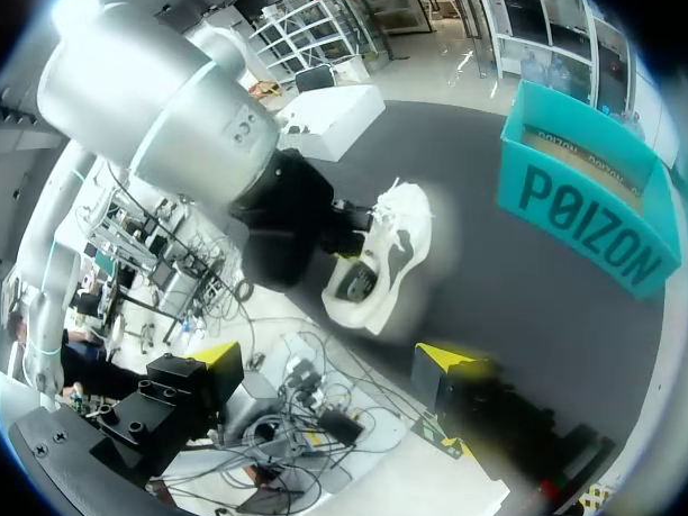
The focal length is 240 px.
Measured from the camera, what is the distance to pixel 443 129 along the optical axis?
1.723 feet

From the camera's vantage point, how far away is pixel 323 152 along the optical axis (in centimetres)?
62.0

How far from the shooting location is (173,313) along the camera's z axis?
5.546ft

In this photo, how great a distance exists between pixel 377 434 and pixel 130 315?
12.836 feet

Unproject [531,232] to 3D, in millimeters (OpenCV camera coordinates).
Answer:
(342, -48, 331)

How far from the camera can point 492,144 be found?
1.457ft

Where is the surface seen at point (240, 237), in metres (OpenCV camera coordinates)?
(-0.309, -0.061, 0.660)

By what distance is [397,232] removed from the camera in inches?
14.42

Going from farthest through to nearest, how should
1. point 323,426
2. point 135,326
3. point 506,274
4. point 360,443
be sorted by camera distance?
point 135,326 > point 323,426 > point 360,443 > point 506,274

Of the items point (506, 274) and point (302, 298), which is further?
point (302, 298)

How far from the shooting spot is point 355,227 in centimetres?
22.2

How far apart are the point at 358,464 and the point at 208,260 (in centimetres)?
201.0

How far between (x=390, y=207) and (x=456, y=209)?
0.148 metres

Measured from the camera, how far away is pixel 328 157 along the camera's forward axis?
0.631 m

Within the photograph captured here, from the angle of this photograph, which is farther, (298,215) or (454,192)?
(454,192)

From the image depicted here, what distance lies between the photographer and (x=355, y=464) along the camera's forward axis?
74.9 cm

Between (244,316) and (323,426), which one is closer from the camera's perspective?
(323,426)

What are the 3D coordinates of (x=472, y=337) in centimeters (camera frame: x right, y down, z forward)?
(19.9, 12.0, 31.1)

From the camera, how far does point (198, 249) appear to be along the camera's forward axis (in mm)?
2141

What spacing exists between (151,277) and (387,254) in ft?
7.068

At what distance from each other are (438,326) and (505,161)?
28.4cm

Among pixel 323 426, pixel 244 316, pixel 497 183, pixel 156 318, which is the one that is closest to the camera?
pixel 497 183

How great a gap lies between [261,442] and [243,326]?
862 millimetres
